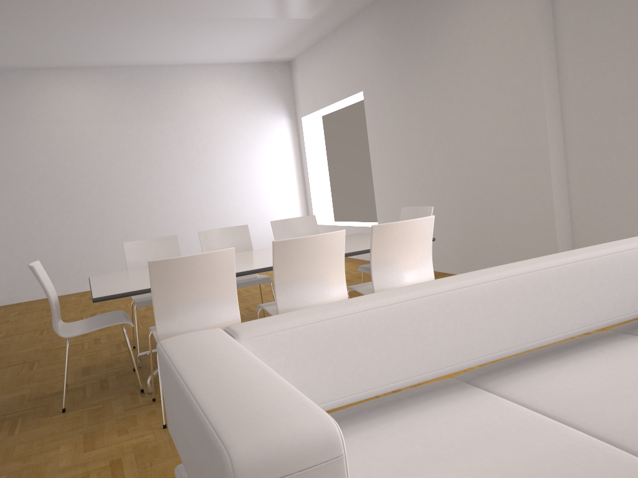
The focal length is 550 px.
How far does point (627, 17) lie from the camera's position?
4.26 meters

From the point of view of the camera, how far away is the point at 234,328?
1.52 meters

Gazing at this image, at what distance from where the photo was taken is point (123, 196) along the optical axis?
8.93m

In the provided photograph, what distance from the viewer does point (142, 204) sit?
29.7ft

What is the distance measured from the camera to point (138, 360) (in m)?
4.21

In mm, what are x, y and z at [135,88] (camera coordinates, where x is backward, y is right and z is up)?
(-8969, -2979, 2265)

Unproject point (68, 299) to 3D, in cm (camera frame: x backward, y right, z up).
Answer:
(-808, -366, -106)

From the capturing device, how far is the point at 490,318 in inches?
68.3

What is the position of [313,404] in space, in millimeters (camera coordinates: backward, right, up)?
(-928, -10, -297)

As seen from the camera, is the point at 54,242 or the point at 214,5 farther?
the point at 54,242

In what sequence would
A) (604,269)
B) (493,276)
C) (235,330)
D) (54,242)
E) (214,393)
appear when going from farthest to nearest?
(54,242)
(604,269)
(493,276)
(235,330)
(214,393)

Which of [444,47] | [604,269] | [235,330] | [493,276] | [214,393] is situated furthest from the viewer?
[444,47]

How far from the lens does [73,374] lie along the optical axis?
13.9 ft

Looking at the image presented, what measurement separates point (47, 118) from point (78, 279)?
253cm

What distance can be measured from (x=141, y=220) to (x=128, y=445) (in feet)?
21.7

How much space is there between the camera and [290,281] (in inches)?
130

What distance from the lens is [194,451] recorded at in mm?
1075

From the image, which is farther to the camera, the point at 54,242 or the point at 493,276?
the point at 54,242

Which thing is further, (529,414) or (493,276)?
(493,276)

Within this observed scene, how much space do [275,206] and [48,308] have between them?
4074 mm

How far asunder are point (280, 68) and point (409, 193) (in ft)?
13.8

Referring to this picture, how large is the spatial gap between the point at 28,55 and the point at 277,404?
829 centimetres

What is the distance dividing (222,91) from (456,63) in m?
4.86
